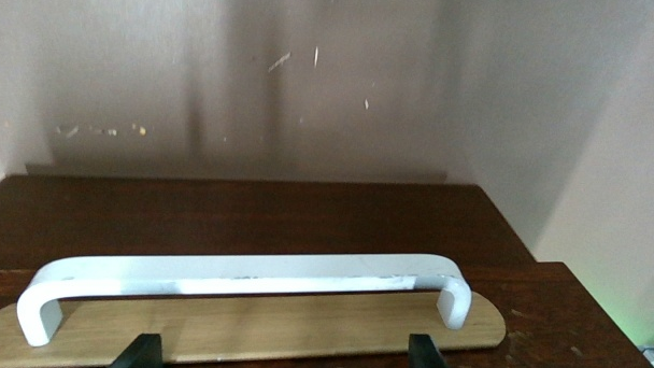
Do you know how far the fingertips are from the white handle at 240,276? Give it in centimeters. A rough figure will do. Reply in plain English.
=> Distance from the fingertips to the white handle at 240,276: 4 centimeters.
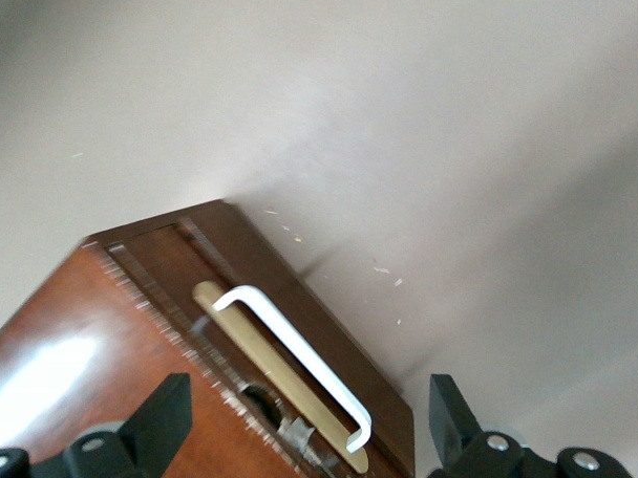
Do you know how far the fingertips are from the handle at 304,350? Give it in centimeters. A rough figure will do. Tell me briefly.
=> Distance from the fingertips to the handle at 304,350: 16 centimeters.
